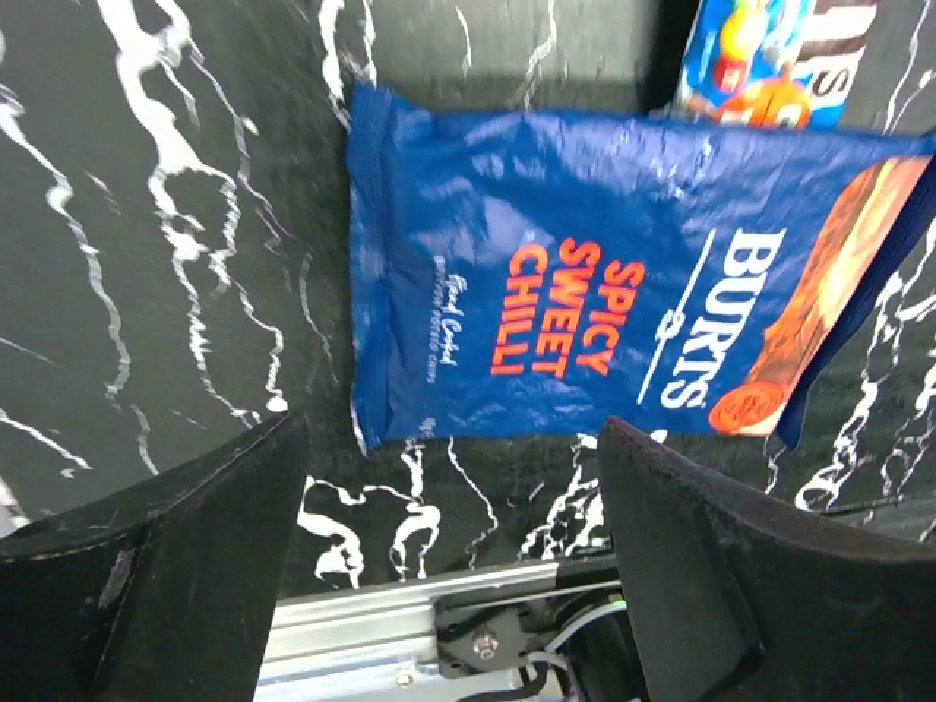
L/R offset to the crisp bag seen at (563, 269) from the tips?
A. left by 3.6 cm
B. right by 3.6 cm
B.
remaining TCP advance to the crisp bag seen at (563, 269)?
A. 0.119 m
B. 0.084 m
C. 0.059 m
C.
